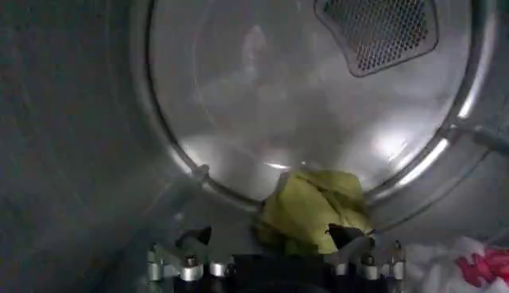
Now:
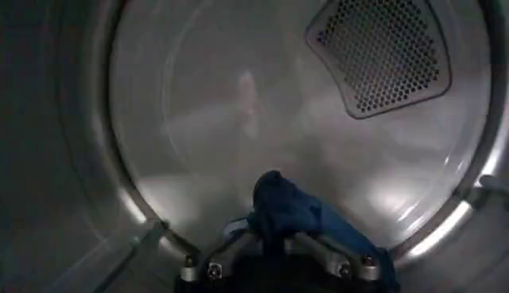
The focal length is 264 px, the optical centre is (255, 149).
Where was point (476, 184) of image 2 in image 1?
[453, 126]
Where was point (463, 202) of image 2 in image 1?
[443, 139]
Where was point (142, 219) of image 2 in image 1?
[189, 170]
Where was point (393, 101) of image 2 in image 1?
[388, 60]
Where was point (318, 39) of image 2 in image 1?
[325, 9]
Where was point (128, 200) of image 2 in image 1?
[174, 155]
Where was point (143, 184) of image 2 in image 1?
[184, 142]
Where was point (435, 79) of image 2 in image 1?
[424, 38]
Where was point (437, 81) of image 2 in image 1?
[425, 40]
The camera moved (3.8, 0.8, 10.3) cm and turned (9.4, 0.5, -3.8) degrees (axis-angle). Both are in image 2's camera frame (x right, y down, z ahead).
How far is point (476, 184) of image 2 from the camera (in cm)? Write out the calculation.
In image 1: (453, 126)
Lens distortion: small
Corrected for the turn = (453, 126) rotated by (-9.4, -0.5, 3.8) degrees = (450, 182)
Shift in x = 450 - 476 = -26 px
Pixels from centre = 450 - 255 = 195 px
Depth = (focal length × move right - pixels from centre × move ahead) / shift = (264 × 3.8 - 195 × 10.3) / (-26) = (1003.2 - 2008.5) / (-26) = -1005.3 / (-26) = 38.7 cm
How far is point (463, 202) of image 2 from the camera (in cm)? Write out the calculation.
In image 1: (443, 139)
Lens distortion: small
Corrected for the turn = (443, 139) rotated by (-9.4, -0.5, 3.8) degrees = (440, 195)
Shift in x = 440 - 463 = -23 px
Pixels from centre = 440 - 255 = 185 px
Depth = (focal length × move right - pixels from centre × move ahead) / shift = (264 × 3.8 - 185 × 10.3) / (-23) = (1003.2 - 1905.5) / (-23) = -902.3 / (-23) = 39.2 cm
